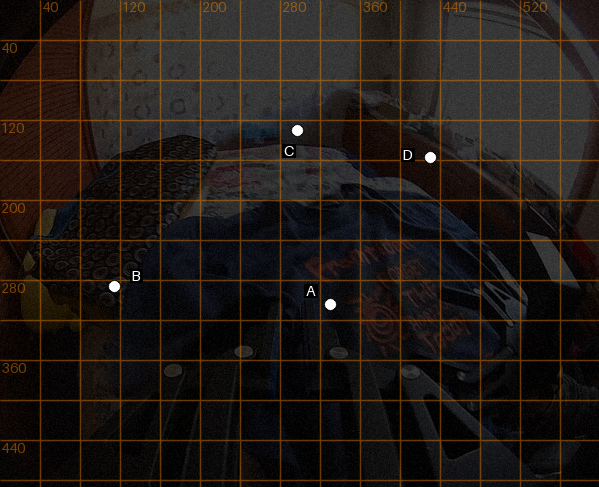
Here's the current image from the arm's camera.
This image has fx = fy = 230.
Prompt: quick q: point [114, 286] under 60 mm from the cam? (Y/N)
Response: N

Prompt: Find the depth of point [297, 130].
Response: Approx. 1882 mm

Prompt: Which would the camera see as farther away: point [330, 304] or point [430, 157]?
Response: Point [430, 157]

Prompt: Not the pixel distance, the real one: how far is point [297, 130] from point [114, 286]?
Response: Approx. 2079 mm

